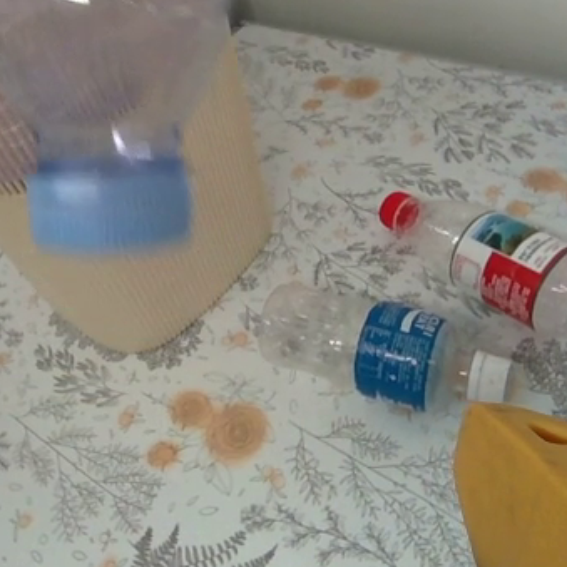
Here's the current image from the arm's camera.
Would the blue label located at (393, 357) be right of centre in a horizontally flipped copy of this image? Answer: no
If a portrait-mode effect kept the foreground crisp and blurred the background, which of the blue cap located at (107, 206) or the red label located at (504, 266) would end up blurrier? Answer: the red label
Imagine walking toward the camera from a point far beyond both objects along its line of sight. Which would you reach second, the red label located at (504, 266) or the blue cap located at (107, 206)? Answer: the blue cap
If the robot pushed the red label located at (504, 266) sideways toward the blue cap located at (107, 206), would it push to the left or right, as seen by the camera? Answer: left
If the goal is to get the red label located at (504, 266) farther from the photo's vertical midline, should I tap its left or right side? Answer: left
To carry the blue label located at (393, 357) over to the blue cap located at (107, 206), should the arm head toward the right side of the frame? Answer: no
